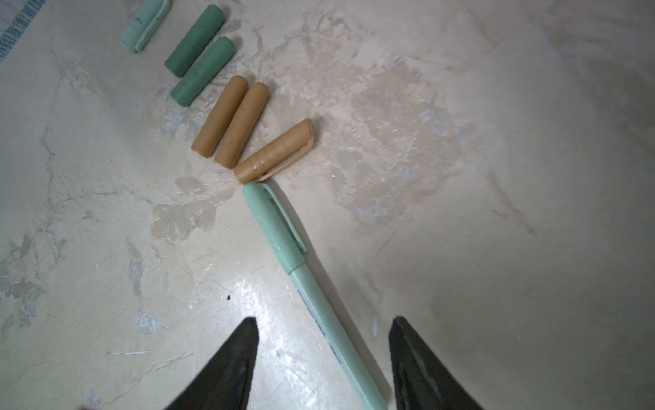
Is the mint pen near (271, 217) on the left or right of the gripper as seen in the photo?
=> Left for the mint pen near (271, 217).
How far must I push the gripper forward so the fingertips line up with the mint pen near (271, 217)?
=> Around 0.060 m forward.
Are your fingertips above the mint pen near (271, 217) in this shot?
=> No.
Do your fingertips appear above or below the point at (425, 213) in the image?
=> The fingertips appear below the point at (425, 213) in the image.
